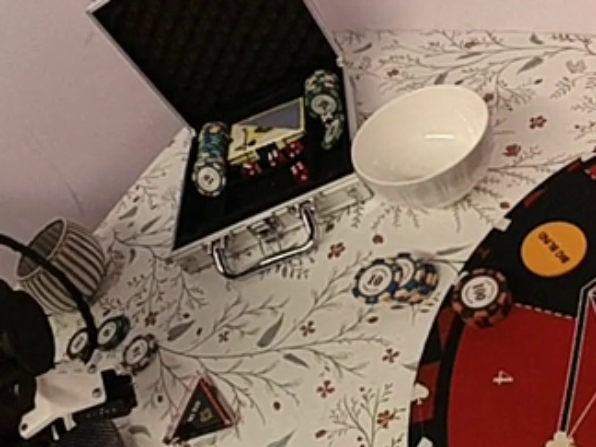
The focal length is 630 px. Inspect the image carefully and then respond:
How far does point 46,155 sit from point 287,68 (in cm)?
35.0

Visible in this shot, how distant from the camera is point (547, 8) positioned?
23.23 inches

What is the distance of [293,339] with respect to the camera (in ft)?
1.63

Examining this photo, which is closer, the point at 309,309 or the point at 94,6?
the point at 309,309

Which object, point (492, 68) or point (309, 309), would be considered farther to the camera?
point (492, 68)

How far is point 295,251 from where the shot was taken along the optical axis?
1.829ft

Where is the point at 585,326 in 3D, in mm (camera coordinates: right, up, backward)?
(186, -65, -372)

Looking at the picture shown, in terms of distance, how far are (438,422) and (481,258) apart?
0.440 feet

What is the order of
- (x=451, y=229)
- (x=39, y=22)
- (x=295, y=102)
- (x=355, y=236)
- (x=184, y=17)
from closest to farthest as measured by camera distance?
1. (x=451, y=229)
2. (x=355, y=236)
3. (x=184, y=17)
4. (x=295, y=102)
5. (x=39, y=22)

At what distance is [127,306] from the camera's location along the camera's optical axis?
0.65 metres

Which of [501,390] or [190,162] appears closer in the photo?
[501,390]

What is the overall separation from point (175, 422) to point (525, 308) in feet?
0.96

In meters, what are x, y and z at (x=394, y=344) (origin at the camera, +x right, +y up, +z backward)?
(0.070, -0.088, -0.444)

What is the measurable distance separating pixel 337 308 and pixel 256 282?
0.330ft

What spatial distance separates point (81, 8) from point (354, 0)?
36.5 centimetres

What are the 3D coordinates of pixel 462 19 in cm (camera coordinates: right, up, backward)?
(18.1, 23.7, -67.8)

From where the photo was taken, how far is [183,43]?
2.209 ft

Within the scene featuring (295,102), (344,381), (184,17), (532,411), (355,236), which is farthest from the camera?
(295,102)

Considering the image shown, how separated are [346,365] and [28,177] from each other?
0.55 m

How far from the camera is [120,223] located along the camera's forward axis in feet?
2.56

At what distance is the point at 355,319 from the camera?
0.48 meters

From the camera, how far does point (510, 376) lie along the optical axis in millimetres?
378

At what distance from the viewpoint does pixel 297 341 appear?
1.629 feet
